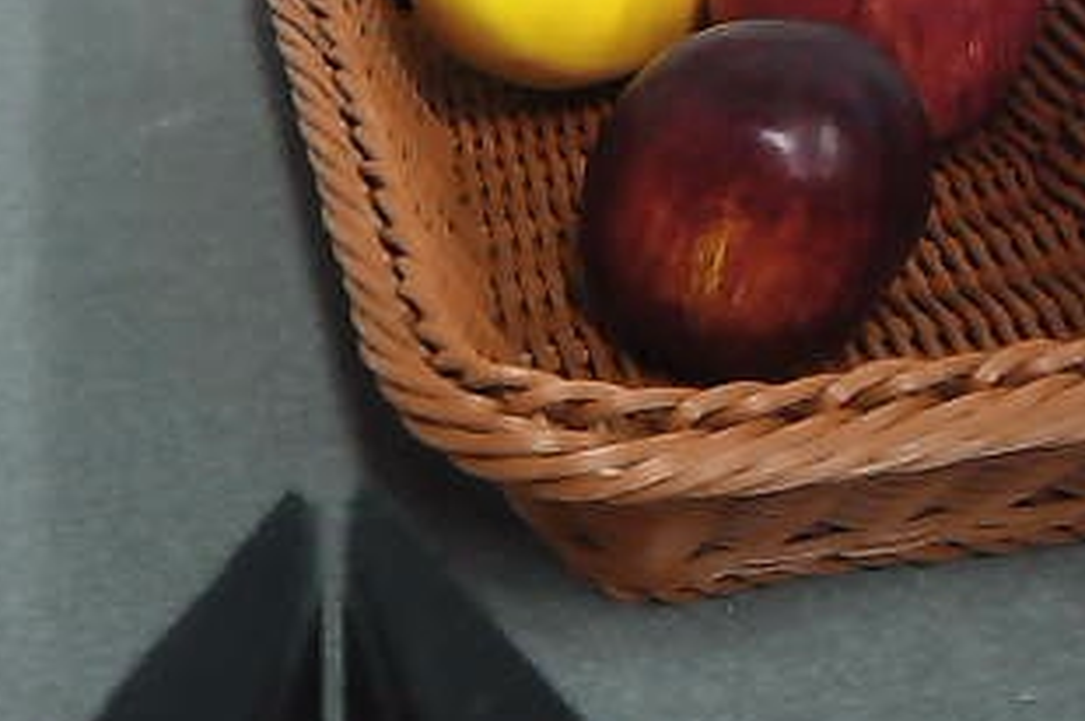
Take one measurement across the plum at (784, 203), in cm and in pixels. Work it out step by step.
Actual size ≈ 6.0 cm
Edge pixels: (582, 187), (927, 216)
Size in the image = √((927 − 582)² + (216 − 187)²) = 346 px
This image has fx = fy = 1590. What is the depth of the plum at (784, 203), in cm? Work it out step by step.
Distance = focal length × actual size / size in the image = 1590 × 6.0 / 346 = 27.6 cm
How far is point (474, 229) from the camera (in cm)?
34.2
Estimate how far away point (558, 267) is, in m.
0.33
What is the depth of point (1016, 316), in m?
0.31
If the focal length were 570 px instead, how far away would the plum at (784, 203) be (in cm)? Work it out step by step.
Distance = focal length × actual size / size in the image = 570 × 6.0 / 346 = 9.9 cm
